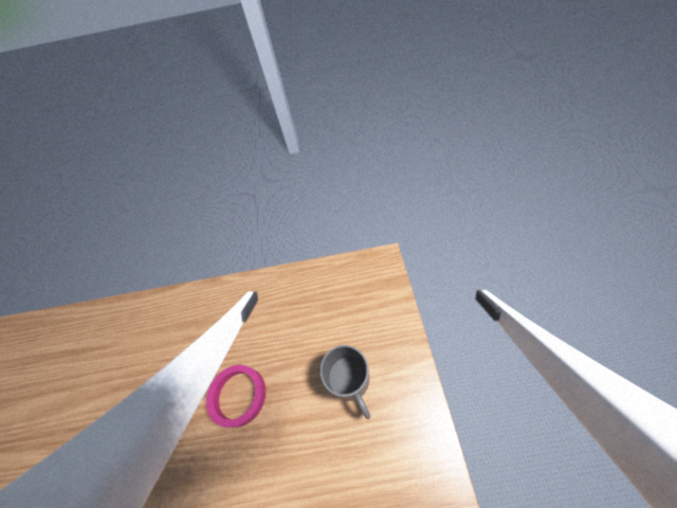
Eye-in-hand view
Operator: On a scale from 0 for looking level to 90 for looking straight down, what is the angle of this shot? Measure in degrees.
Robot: approximately 58 degrees
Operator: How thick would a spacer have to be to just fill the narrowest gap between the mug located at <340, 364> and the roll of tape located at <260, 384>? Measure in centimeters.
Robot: approximately 11 cm
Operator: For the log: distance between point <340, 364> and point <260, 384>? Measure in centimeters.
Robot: approximately 14 cm
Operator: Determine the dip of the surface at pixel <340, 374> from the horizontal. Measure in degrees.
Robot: approximately 0 degrees
